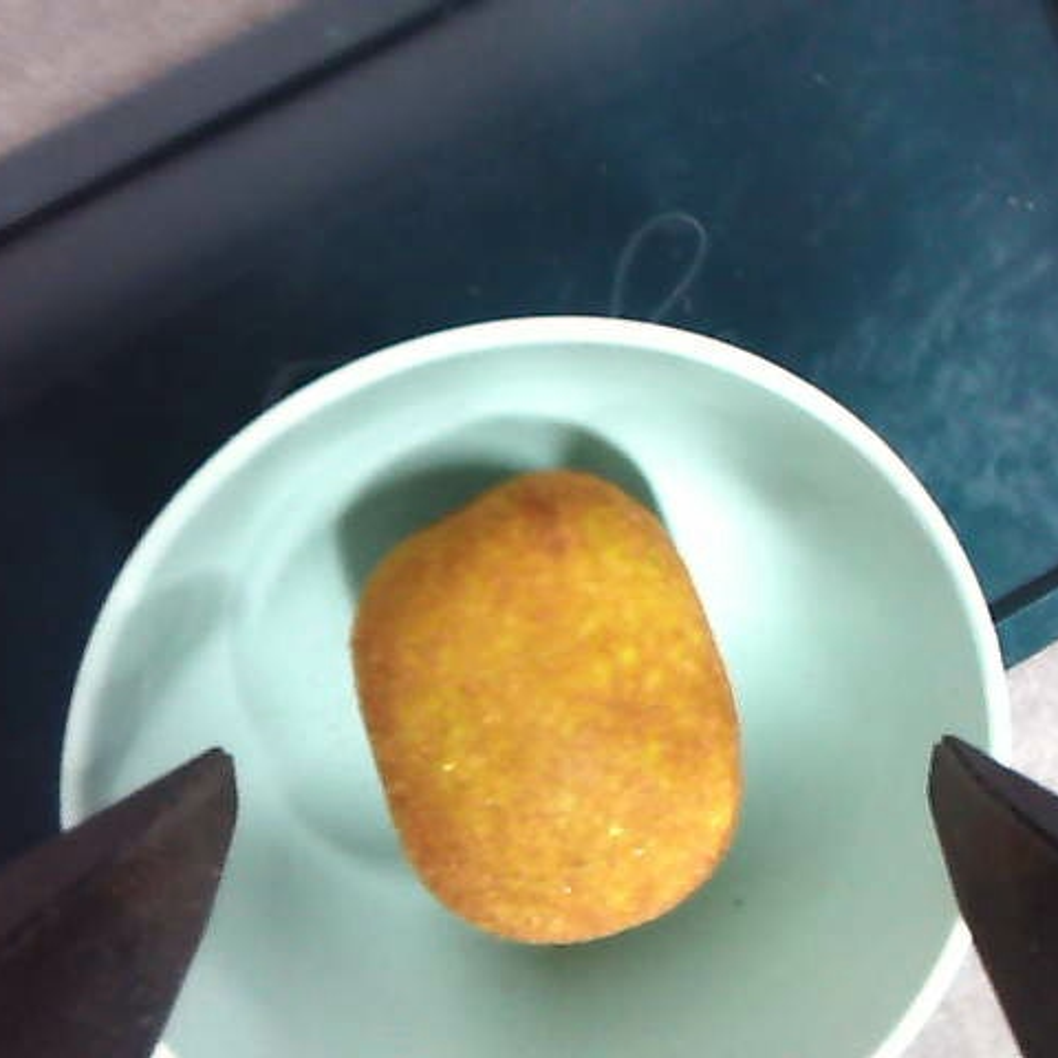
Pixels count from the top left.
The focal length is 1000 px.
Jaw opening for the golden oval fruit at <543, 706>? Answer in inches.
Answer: 2.1 inches
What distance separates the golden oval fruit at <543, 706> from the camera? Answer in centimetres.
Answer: 14.1 centimetres
